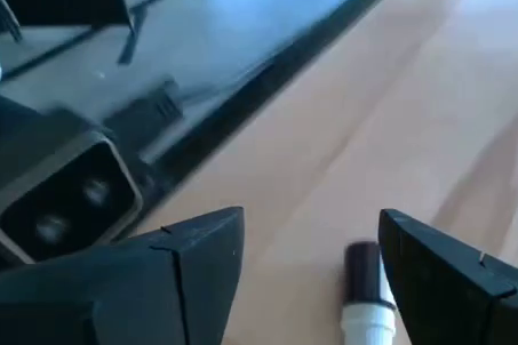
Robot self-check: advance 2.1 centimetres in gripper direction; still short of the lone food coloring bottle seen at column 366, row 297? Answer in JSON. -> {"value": false}
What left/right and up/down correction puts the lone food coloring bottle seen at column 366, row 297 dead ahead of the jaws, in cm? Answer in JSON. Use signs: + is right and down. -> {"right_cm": 1.9, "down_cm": 3.6}
